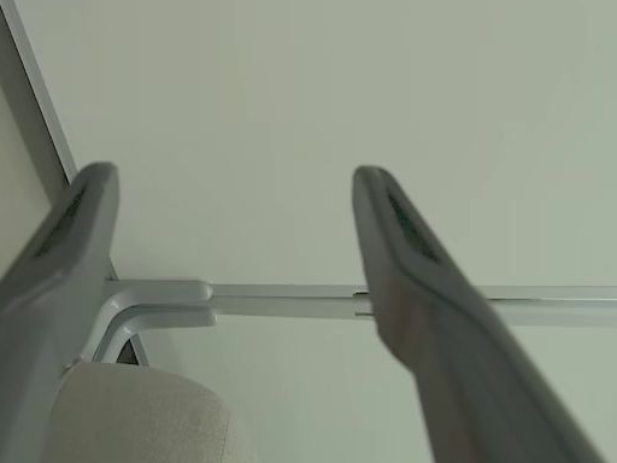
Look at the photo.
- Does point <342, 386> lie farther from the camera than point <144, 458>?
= yes
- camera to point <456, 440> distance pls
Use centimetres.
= 7.5
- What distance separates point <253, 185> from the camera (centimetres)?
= 80.1
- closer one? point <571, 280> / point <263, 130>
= point <263, 130>
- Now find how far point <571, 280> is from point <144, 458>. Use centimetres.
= 61.4
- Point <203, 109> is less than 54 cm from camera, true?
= no
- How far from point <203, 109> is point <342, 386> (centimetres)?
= 59.1
